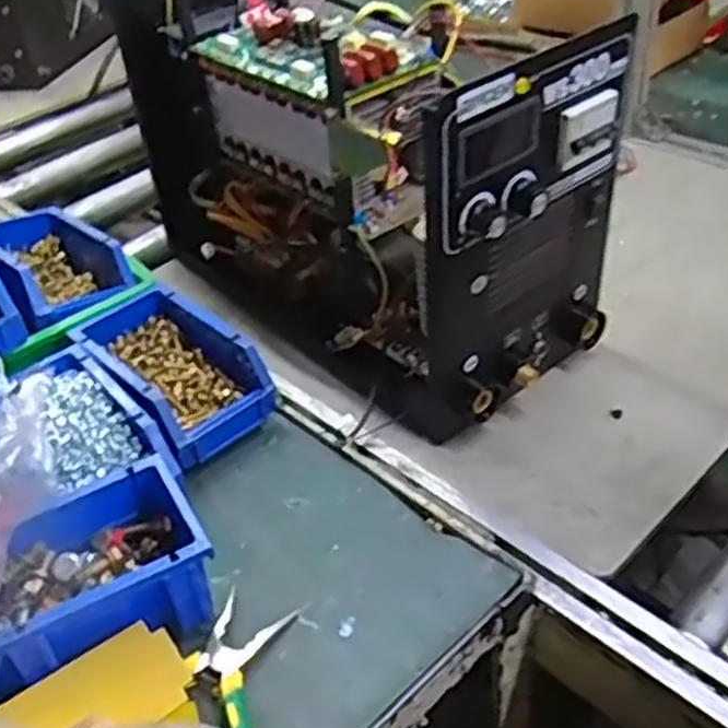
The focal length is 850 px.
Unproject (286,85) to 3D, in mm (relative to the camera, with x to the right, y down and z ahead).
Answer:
(-64, -231, 702)

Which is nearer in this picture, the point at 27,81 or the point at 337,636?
the point at 337,636

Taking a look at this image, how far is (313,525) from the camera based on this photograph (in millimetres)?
637

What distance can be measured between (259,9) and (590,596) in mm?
580

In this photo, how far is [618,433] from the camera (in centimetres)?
70.1

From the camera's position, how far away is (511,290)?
665mm

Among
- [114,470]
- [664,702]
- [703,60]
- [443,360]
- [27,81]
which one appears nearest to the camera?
[664,702]

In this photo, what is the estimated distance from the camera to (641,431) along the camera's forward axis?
27.53 inches

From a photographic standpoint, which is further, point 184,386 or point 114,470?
point 184,386

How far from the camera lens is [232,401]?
0.70 m

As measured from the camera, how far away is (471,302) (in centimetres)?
63.3

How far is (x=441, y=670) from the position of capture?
1.794 ft

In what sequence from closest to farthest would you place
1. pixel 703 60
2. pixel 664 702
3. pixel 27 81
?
pixel 664 702, pixel 703 60, pixel 27 81

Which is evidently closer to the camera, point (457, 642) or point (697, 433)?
point (457, 642)

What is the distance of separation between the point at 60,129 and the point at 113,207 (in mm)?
316

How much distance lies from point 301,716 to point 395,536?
14.9cm

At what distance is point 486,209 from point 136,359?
33.1cm

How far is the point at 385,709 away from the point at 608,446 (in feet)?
0.94

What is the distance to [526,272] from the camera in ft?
2.19

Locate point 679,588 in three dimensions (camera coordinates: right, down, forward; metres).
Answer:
(0.309, 0.221, 0.858)

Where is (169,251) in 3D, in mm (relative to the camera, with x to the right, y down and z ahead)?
(-223, -129, 970)

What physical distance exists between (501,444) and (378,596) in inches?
7.19

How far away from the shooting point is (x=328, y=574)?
1.986ft
